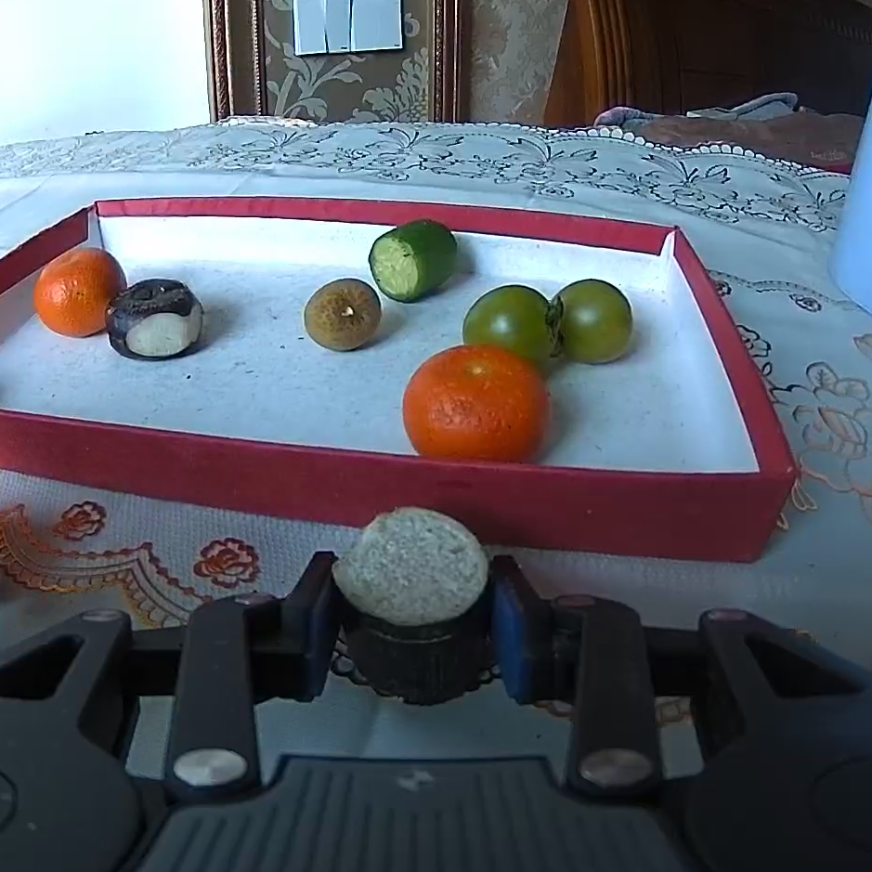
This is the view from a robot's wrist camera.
Does the brown round fruit located at (340, 314) measure narrower than 1 cm? Return a boolean. False
Picture-wise, does getting the brown round fruit located at (340, 314) to the red tray located at (285, 477) require moving it down or up? down
which direction does the red tray located at (285, 477) have to move sideways to be centered in the pic? right
